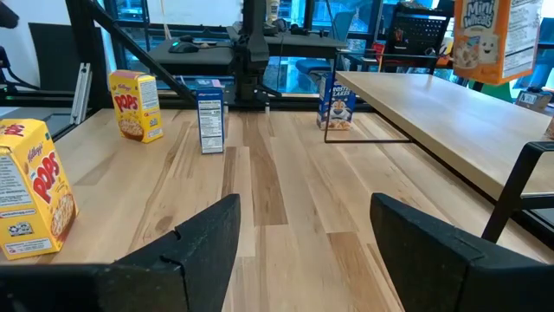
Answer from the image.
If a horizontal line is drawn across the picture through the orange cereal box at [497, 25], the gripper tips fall below it.
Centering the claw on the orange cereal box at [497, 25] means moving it 22 cm to the right and 8 cm up.
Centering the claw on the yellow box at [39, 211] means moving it 24 cm to the left and 9 cm down.
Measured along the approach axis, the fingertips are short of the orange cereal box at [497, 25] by 23 cm.
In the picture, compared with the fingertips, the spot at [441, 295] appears lower.
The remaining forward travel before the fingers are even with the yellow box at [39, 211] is 13 cm.
